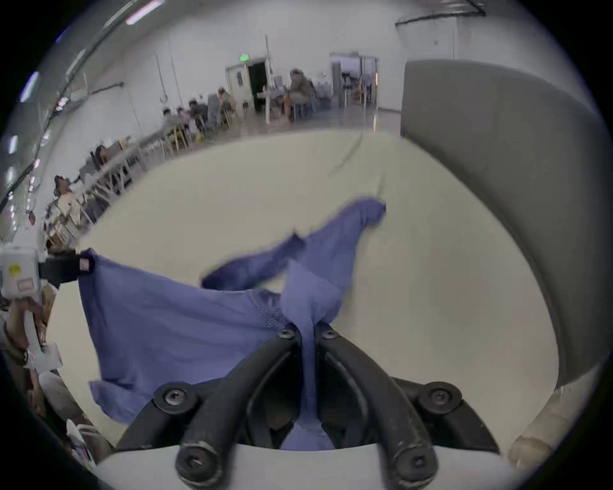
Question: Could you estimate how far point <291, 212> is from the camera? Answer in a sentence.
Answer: Seen from the camera, point <291, 212> lies at a depth of 0.43 m.

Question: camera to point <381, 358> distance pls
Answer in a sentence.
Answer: The distance between the lens and point <381, 358> is 0.21 m.

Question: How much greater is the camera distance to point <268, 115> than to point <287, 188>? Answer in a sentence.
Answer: Behind point <287, 188>, at a greater camera distance, sits point <268, 115>, by 2.79 m.

